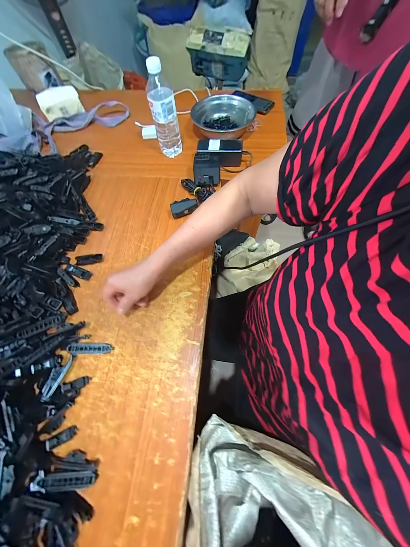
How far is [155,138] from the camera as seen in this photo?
63.4 centimetres

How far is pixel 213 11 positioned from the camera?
1.44m

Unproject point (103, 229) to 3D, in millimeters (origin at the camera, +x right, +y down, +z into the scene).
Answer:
(-268, -117, 507)

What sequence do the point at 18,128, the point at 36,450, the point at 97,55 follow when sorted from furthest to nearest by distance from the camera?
the point at 97,55, the point at 18,128, the point at 36,450

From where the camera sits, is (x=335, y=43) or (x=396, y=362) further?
(x=335, y=43)

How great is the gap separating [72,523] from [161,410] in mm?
180

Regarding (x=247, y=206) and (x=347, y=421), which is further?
(x=247, y=206)

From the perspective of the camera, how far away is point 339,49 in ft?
1.69

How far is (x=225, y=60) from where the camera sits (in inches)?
31.79

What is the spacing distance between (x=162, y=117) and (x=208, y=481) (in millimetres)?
764

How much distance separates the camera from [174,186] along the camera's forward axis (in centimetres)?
56.4

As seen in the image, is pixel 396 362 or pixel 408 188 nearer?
pixel 408 188

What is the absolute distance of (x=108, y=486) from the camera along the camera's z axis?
30.1 cm

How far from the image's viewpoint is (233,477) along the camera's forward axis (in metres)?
0.35

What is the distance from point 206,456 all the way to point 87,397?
234 mm

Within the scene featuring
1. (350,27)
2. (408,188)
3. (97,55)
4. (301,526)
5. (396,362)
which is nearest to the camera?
(408,188)

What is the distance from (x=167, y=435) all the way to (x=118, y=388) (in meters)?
0.12

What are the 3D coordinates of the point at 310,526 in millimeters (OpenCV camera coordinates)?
(145, 348, 263)

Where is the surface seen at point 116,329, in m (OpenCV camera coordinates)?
(-0.184, 0.117, 0.401)

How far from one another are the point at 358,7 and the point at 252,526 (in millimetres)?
1051

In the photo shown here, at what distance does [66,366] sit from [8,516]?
189 mm

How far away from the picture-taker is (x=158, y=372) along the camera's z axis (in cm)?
36.5

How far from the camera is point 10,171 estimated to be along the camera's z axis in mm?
505
